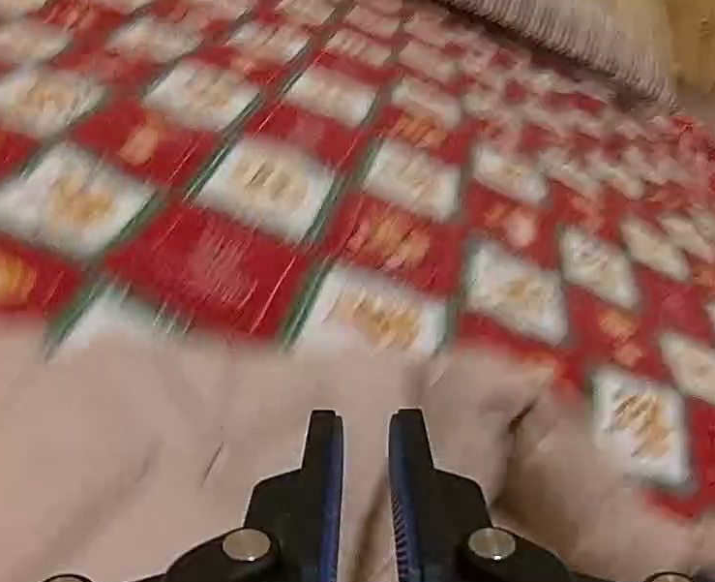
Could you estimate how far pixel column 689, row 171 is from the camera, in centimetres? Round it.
103 centimetres
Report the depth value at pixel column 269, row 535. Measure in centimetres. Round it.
8 centimetres
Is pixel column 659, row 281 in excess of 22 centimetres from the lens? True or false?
true
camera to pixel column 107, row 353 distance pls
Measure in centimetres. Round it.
21 centimetres
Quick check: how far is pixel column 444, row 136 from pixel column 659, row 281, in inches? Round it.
10 inches
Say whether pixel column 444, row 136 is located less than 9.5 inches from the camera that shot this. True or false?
false
